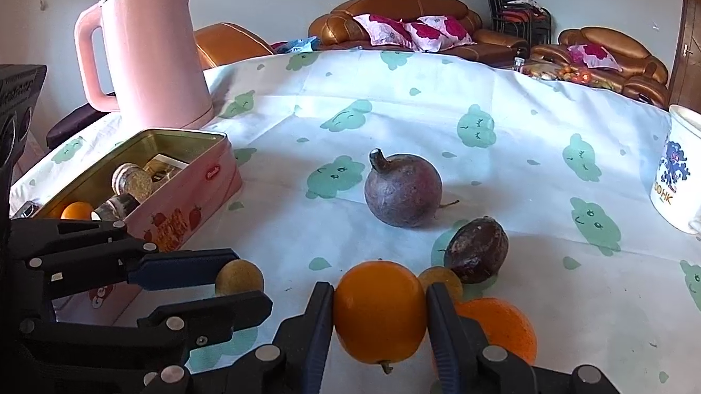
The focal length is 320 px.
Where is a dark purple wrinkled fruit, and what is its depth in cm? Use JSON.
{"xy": [401, 184], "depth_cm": 19.7}
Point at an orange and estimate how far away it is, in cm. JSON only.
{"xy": [378, 300], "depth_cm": 10.8}
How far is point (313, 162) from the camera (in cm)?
29.4
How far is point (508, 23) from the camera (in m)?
3.252
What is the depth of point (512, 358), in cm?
7.4
